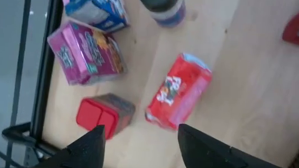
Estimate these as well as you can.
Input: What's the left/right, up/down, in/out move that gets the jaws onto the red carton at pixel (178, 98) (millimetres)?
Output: 39 millimeters to the right / 0 millimeters up / 57 millimeters forward
